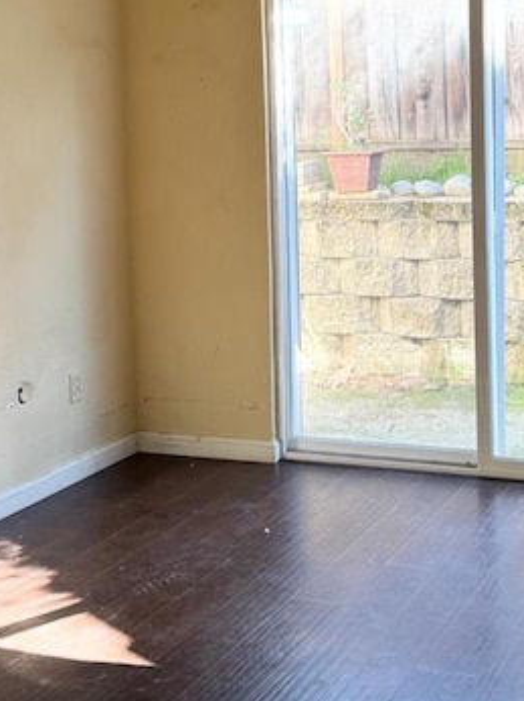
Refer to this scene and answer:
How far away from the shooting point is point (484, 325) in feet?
14.3

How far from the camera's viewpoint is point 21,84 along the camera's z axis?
14.2 ft

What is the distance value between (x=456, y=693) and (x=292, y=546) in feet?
3.66

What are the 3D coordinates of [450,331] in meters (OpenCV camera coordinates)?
(0.74, -0.08, 4.47)

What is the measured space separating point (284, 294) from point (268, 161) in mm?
562

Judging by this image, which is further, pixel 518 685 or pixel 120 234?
pixel 120 234

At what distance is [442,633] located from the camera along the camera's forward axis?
10.5 ft

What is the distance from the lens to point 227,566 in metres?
3.78

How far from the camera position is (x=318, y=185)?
466cm

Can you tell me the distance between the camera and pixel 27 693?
307 centimetres

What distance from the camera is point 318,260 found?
4.73m

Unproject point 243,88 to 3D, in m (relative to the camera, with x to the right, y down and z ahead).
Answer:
(-0.08, -1.08, 4.63)

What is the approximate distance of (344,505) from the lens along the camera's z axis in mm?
4269

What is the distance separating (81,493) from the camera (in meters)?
4.62

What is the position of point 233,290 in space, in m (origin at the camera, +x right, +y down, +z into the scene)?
(-0.11, -0.26, 4.82)

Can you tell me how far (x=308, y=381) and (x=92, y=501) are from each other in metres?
0.99

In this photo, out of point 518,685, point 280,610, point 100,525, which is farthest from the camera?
point 100,525

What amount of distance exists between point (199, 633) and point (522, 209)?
196 cm

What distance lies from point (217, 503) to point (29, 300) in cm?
104

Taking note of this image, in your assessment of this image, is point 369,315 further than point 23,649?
Yes

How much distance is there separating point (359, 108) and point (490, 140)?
59cm

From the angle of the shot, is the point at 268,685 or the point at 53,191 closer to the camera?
the point at 268,685

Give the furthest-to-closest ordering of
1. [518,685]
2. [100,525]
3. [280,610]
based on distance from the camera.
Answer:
1. [100,525]
2. [280,610]
3. [518,685]
